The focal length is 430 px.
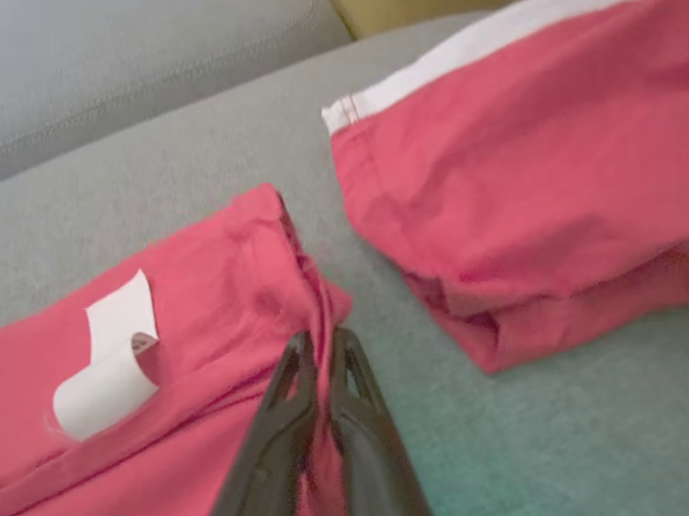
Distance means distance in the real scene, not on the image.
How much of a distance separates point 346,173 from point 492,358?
0.105 meters

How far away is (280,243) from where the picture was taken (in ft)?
0.512

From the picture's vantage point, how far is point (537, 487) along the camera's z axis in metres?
0.122

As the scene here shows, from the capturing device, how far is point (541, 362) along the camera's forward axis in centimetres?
14.5

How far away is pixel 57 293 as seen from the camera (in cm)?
19.5

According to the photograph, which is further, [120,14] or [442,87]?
[120,14]

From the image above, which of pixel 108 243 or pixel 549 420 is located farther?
pixel 108 243

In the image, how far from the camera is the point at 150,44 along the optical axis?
1.469ft

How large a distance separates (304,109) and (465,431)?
0.208 metres

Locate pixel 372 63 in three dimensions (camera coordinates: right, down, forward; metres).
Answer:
(0.018, -0.128, 0.304)

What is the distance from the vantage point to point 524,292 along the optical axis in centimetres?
14.0

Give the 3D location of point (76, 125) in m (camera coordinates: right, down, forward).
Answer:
(-0.267, -0.133, 0.430)

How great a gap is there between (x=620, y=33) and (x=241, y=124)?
0.195m

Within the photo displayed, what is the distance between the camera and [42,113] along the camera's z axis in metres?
0.428

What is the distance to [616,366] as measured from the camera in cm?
14.2

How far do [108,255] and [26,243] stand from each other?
0.207 feet

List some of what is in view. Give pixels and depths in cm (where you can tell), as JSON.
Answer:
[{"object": "garment", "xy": [18, 433], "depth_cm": 13.4}, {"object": "label", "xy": [111, 361]}]

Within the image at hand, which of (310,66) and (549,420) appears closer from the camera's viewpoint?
(549,420)
